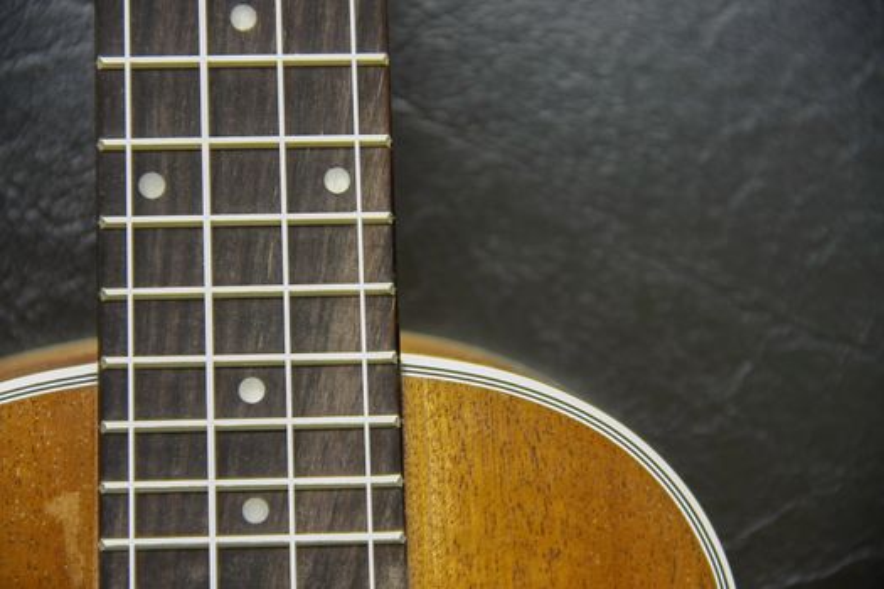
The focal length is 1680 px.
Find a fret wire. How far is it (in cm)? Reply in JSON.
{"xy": [256, 539], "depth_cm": 25.5}
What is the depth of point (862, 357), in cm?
31.2
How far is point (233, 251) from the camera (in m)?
0.257
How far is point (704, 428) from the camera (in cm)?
30.6
